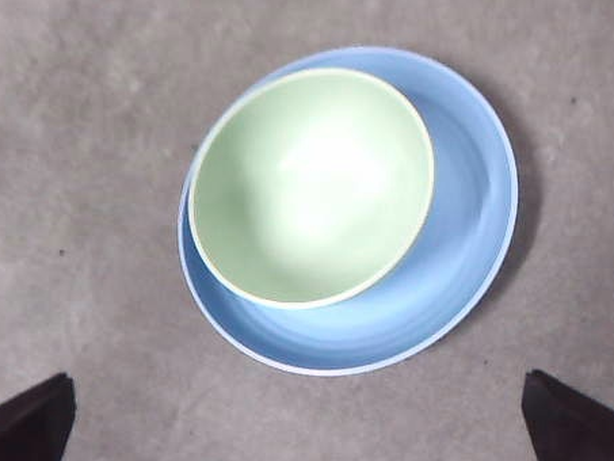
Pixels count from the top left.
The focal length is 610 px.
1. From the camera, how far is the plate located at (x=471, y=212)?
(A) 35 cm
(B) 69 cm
(A) 35 cm
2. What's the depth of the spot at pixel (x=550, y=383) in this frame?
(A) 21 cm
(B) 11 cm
(B) 11 cm
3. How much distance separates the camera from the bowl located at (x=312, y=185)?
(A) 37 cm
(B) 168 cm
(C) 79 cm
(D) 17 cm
(A) 37 cm
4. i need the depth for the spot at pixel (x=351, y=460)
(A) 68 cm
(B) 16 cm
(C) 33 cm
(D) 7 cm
(C) 33 cm
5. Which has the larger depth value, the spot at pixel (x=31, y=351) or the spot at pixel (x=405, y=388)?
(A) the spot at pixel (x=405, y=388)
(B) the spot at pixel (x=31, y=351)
(B) the spot at pixel (x=31, y=351)
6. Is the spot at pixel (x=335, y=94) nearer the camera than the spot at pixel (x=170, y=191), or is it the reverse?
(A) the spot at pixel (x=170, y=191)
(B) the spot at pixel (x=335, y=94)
(B) the spot at pixel (x=335, y=94)
